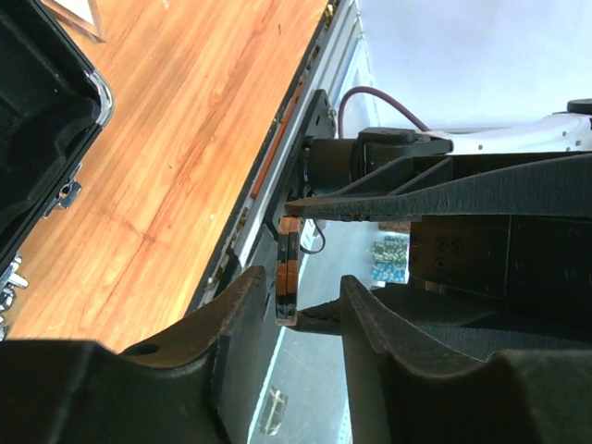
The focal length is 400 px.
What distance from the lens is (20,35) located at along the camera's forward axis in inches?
6.02

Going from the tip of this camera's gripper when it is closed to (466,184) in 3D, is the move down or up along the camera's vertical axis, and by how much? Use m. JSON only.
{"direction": "up", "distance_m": 0.033}

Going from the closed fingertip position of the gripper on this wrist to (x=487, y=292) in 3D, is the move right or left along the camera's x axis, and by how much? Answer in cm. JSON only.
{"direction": "right", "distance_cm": 8.0}

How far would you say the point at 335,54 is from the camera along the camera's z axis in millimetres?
537

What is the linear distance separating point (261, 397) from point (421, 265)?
0.909ft

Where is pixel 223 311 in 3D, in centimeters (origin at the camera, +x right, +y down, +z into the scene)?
(-1.7, 2.2, 9.6)

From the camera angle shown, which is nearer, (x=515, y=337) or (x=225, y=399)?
(x=225, y=399)

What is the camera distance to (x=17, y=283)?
151mm

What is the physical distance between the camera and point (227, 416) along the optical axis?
6.8cm

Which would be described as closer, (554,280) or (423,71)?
(554,280)

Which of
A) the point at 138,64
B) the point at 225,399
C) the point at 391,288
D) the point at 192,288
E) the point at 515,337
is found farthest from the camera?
the point at 192,288

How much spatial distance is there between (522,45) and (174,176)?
56.2cm

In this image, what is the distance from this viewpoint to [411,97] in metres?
0.705

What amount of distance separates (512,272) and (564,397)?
146 mm

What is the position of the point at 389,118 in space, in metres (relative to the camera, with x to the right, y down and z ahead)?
(0.169, -0.185, 0.716)

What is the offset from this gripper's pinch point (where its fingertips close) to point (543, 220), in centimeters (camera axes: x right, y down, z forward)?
(9.2, -2.1, 0.0)

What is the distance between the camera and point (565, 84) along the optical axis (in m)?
0.600

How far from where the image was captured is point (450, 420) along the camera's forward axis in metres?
0.039

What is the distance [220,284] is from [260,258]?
6.1 cm

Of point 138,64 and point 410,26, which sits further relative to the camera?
point 410,26

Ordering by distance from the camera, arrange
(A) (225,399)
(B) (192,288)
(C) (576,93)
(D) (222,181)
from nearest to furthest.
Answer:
(A) (225,399) → (B) (192,288) → (D) (222,181) → (C) (576,93)

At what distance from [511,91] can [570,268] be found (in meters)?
0.599

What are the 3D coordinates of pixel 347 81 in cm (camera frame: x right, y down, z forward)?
(7.6, -20.6, 58.7)

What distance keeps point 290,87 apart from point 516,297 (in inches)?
13.07

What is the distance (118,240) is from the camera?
0.233m

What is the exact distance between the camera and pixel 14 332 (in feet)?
0.600

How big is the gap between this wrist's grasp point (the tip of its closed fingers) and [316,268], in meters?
0.371
